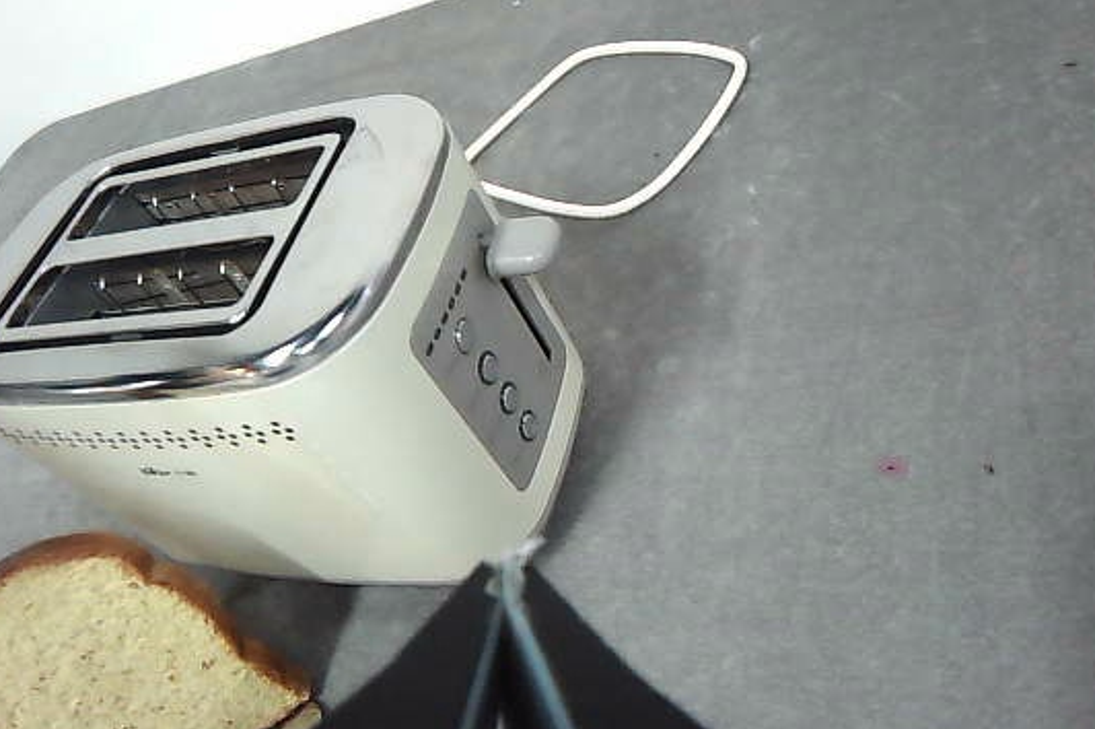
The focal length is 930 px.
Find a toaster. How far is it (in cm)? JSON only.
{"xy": [278, 334], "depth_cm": 31.7}
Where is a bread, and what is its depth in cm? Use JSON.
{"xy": [85, 647], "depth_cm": 38.1}
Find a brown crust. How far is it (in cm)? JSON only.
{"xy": [81, 544], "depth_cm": 38.5}
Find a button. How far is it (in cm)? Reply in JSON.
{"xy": [488, 365], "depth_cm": 37.8}
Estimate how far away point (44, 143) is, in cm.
101.5
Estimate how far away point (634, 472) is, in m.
0.45
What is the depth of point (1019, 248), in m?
0.43
